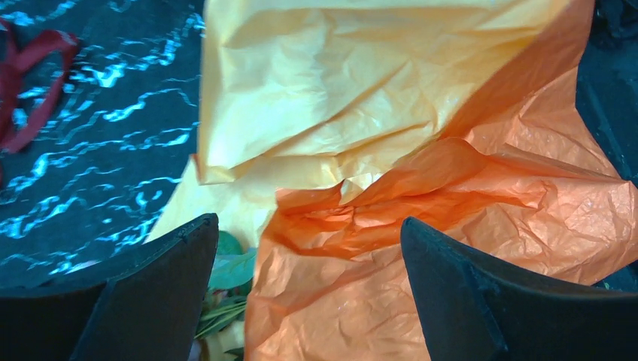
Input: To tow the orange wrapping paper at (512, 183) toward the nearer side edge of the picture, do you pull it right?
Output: yes
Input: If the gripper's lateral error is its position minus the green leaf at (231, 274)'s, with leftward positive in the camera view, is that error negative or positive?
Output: negative
